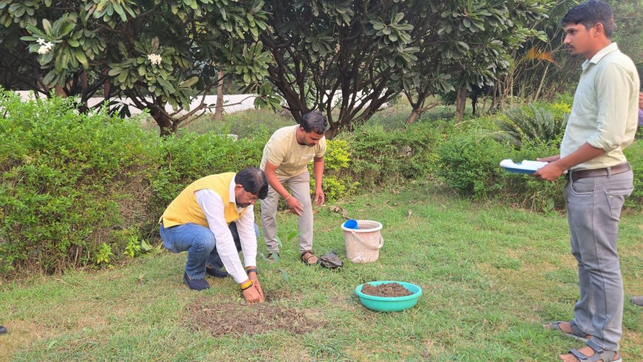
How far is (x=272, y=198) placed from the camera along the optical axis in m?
4.50

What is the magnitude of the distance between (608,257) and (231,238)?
247 cm

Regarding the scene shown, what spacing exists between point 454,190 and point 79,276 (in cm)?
512

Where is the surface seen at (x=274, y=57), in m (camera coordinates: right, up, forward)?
(-0.83, 2.17, 8.14)

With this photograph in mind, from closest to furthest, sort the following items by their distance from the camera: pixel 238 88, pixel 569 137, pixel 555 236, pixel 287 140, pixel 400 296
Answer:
1. pixel 569 137
2. pixel 400 296
3. pixel 287 140
4. pixel 555 236
5. pixel 238 88

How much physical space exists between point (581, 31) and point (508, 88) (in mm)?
11591

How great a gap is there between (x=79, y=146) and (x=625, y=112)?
4.05m

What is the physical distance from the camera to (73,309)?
348 cm

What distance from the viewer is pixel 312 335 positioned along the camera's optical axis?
3074 mm

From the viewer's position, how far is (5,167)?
12.6ft

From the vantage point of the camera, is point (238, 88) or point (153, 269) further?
point (238, 88)

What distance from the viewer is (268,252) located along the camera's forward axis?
15.5 ft

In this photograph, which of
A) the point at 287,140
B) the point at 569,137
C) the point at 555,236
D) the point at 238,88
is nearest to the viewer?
the point at 569,137

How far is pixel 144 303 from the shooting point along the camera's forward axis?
358 cm

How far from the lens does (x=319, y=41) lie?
7.27 meters

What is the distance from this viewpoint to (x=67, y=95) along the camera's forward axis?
21.8 feet

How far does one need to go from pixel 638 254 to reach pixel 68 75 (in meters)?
7.98

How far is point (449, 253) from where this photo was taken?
15.2 feet

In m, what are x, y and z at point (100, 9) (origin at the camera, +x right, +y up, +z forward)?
(-2.35, 1.82, 4.91)

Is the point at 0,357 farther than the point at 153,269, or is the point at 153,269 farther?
the point at 153,269

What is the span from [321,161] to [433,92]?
5.79 metres

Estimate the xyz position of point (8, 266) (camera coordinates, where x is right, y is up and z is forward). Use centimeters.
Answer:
(-260, -71, 384)

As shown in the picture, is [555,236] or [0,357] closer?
[0,357]
